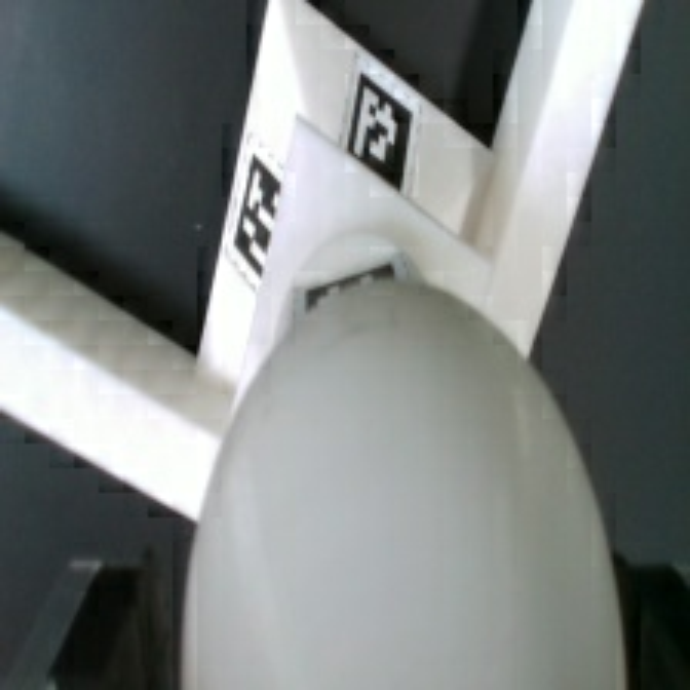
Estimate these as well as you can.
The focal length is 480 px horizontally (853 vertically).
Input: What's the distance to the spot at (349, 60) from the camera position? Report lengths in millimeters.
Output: About 164 mm from the camera.
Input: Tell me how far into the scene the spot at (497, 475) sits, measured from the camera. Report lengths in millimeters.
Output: Approximately 55 mm.
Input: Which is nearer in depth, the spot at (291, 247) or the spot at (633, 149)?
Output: Closer: the spot at (291, 247)
